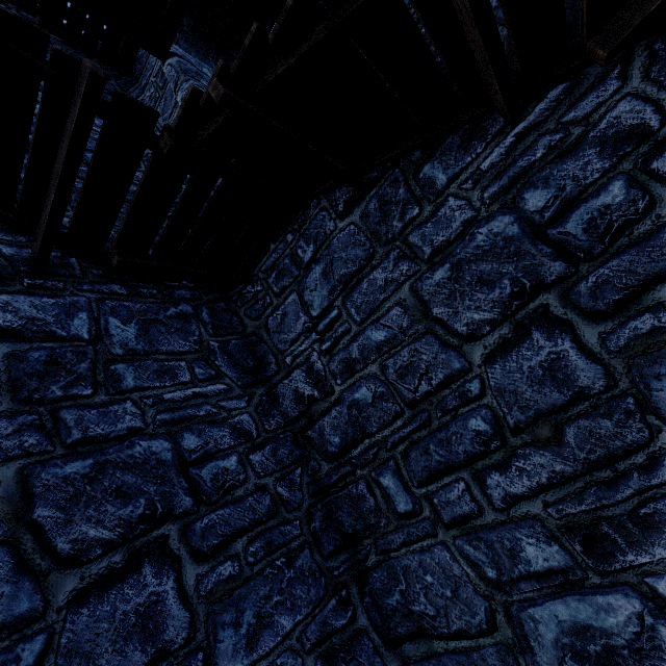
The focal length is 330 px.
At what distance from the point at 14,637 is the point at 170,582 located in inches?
34.9

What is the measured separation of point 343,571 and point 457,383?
235 cm

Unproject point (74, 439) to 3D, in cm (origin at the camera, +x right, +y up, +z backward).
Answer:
(-213, -88, -274)

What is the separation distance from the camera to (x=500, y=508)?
2.84 metres

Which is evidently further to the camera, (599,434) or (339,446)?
(339,446)

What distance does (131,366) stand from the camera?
3.45 meters

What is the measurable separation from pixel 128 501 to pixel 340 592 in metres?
2.28

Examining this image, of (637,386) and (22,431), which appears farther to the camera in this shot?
(22,431)

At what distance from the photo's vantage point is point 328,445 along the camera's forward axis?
3.96 meters

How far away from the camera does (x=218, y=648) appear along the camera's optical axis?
2521 millimetres

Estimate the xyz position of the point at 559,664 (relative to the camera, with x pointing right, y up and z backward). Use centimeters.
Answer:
(177, -259, -260)

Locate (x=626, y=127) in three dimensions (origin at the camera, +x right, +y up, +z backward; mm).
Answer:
(2059, 1439, -2332)

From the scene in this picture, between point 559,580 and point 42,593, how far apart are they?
12.0ft

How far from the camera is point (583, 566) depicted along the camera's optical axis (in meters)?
2.50

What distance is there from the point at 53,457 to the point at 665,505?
4417mm

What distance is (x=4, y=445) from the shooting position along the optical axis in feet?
8.02

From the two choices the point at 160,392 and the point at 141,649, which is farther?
the point at 160,392

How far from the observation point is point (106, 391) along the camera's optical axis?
10.3 ft

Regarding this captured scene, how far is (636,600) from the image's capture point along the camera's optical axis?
2.32 metres

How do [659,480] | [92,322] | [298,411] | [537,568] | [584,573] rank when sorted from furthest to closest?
[298,411]
[92,322]
[537,568]
[584,573]
[659,480]

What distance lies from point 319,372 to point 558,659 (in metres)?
3.17

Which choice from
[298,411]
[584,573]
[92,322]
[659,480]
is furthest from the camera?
[298,411]

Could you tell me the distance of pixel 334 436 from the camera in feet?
12.8
